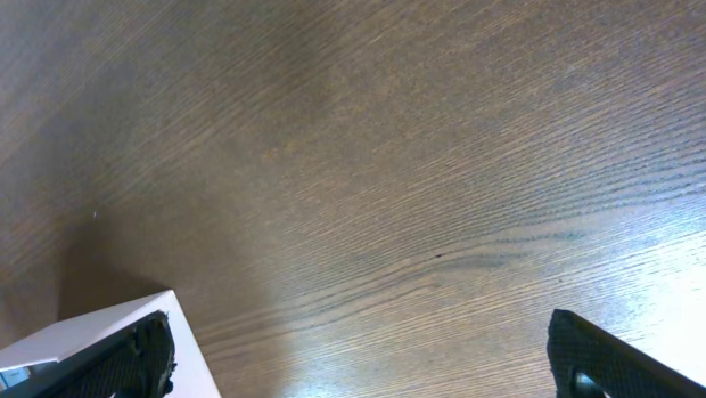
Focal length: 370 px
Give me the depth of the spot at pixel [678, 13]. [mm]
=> The depth is 190 millimeters.
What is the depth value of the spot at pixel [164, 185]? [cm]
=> The spot at pixel [164, 185] sits about 31.8 centimeters away.
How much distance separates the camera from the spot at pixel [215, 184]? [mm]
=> Looks like 301 millimeters.
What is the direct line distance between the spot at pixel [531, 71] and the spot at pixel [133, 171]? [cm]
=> That's roughly 32.3 centimeters.
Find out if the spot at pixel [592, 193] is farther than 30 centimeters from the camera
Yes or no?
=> no
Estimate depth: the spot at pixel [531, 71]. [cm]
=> Approximately 21.6 centimeters.
